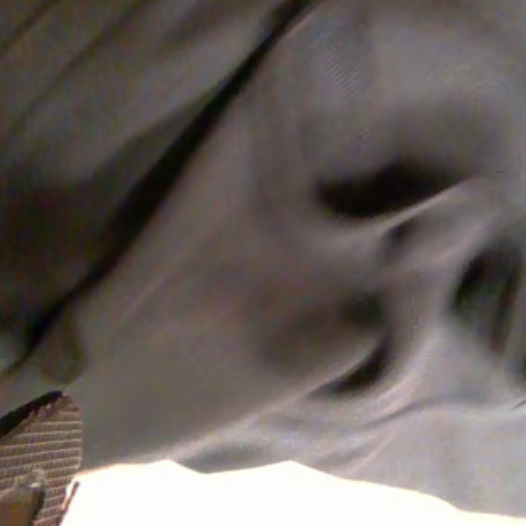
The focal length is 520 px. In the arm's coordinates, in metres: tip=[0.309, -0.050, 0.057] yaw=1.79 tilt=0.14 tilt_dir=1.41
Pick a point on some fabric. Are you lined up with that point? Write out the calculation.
Fabric: pixel (361, 205)
Where the gripper would land: (292, 242)
Gap right in the picture ≈ 0.020 m
Gap up in the picture ≈ 0.011 m
Picture right, in the arm's axes = (cos(yaw), sin(yaw)) = (cos(1.79), sin(1.79)) = (-0.217, 0.976)
Picture up, in the arm's axes = (-sin(yaw), cos(yaw)) = (-0.976, -0.217)
Move = gap right × picture right + gap up × picture up = 0.020 × (-0.217, 0.976) + 0.011 × (-0.976, -0.217) = (-0.015, 0.017) m
Goal = tip + move = (0.309, -0.050) + (-0.015, 0.017) = (0.294, -0.033) m
Length of the move = √((-0.015)² + 0.017²) = 0.023 m
Lined up (within 0.02 m)? 0.023 ≥ 0.02, so no
